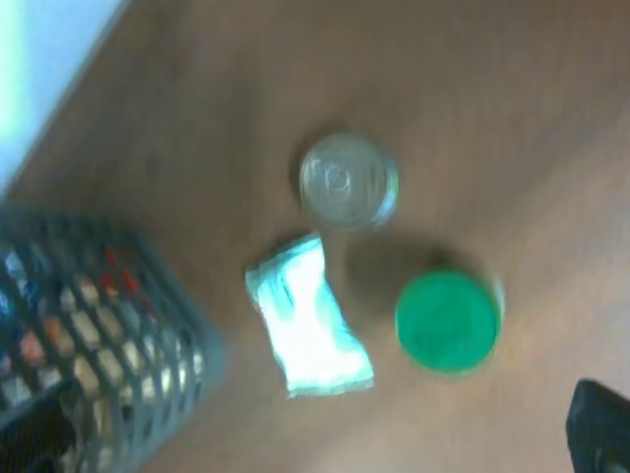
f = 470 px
Tell me the distance from the viewpoint to point <240, 438>.
1: 81.0 centimetres
2: 47.6 centimetres
3: 137.8 centimetres
2
Am I right that point <18, 173> is closer to the camera than point <422, 25>, or not?
1: Yes
2: No
2
Out of point <485, 350> and point <195, 331>, which is closer in?
1: point <485, 350>
2: point <195, 331>
1
Find out if point <459, 237> is farther than 20 centimetres from the camera
1: Yes
2: No
1
